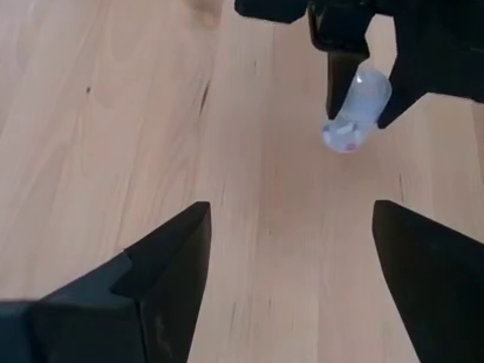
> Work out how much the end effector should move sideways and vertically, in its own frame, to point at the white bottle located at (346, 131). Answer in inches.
Shift 1.8 inches to the right and 0.9 inches down.
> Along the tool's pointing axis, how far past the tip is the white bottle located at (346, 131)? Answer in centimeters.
It's 15.5 centimeters.
